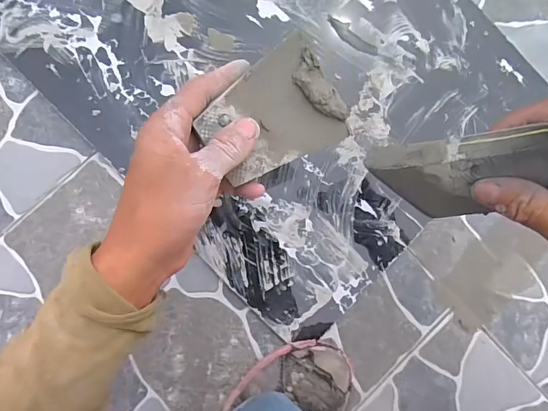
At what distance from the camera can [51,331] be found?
0.23 metres

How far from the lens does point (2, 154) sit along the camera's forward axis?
436 millimetres

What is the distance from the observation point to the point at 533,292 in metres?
0.48

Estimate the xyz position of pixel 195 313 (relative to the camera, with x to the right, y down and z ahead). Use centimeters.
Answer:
(-8.5, 11.7, 44.0)

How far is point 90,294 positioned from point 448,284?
15.23 inches

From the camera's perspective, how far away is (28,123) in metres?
0.44

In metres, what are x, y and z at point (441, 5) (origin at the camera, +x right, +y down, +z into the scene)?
(0.195, -0.233, 0.474)

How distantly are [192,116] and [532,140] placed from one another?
0.657 feet

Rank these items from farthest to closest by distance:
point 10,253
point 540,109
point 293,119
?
point 10,253 > point 293,119 > point 540,109

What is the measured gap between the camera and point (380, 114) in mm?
459

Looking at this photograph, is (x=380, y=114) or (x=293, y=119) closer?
(x=293, y=119)

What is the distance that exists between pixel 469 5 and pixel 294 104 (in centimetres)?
33.0

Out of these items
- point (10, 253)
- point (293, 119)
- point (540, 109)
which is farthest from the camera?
point (10, 253)

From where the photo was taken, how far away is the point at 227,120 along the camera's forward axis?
279 millimetres

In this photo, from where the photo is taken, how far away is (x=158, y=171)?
0.24 metres

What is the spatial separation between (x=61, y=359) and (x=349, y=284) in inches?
11.71

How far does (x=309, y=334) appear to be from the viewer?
0.44m

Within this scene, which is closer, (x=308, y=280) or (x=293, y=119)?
(x=293, y=119)

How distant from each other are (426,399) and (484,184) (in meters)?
0.32

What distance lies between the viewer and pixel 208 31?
44.7 centimetres

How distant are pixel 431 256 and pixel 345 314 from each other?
119mm

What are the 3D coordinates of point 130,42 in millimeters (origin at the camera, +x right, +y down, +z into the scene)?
(-156, -177, 442)
